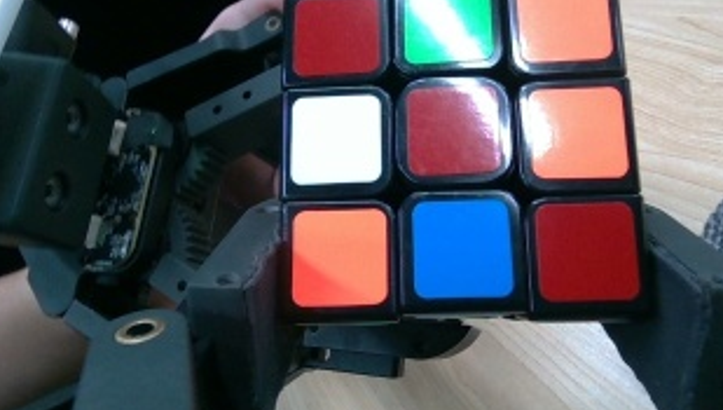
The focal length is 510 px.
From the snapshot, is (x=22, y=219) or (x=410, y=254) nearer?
(x=410, y=254)

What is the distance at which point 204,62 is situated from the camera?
0.155 metres

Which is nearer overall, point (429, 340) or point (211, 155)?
point (429, 340)

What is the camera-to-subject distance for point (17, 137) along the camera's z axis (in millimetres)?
122

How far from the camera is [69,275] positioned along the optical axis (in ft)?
0.482

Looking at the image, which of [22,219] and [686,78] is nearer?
[22,219]

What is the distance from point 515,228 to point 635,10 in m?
0.310

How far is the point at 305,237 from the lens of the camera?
81 millimetres

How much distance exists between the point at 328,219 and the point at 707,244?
5.9 centimetres

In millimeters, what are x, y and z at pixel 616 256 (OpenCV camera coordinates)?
(39, 8, 74)

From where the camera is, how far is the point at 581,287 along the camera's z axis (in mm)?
74

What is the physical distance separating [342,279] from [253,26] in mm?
103

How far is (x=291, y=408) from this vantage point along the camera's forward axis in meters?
0.245

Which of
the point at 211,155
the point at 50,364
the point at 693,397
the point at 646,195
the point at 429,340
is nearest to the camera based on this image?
the point at 693,397

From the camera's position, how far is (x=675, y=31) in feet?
0.911

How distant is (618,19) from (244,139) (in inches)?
4.29

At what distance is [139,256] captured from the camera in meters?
0.143

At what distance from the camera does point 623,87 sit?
0.078 m

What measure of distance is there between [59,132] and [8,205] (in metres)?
0.021

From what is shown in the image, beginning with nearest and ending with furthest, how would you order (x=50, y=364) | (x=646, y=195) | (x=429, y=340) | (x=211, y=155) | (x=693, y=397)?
(x=693, y=397)
(x=429, y=340)
(x=211, y=155)
(x=646, y=195)
(x=50, y=364)

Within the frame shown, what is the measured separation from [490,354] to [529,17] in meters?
0.157

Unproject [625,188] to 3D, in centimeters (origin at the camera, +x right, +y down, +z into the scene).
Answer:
(4.1, -0.3, 7.6)

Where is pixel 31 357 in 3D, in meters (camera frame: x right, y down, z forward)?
(-0.148, 0.069, 0.244)
